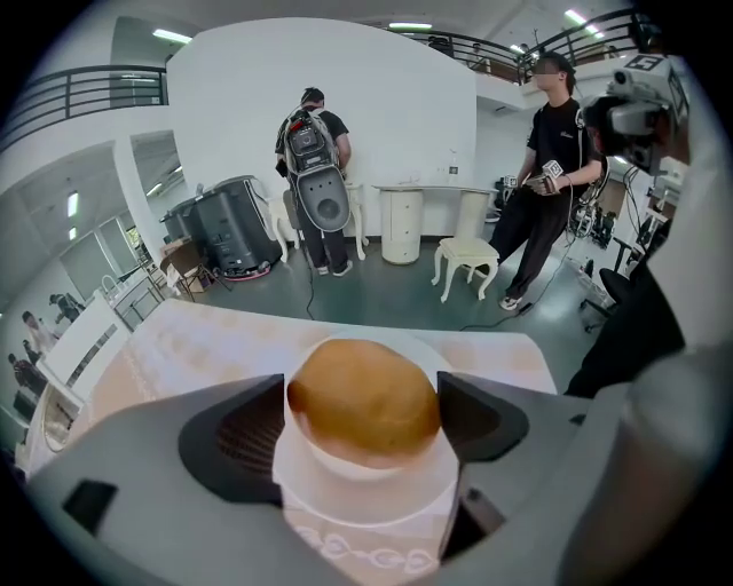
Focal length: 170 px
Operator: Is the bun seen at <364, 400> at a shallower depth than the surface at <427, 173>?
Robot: Yes
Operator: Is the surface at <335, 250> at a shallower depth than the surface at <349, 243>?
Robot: Yes
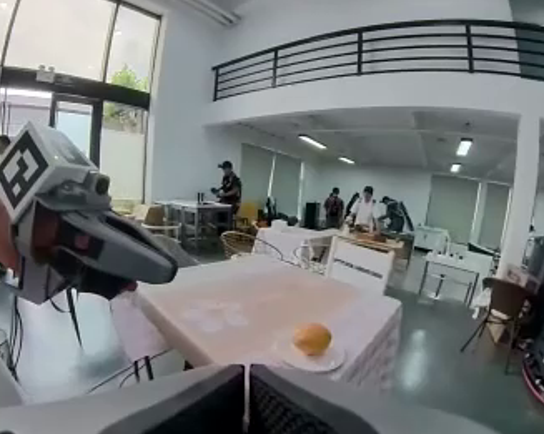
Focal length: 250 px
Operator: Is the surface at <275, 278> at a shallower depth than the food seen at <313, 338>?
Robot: No
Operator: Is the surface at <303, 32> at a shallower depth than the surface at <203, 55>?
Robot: Yes
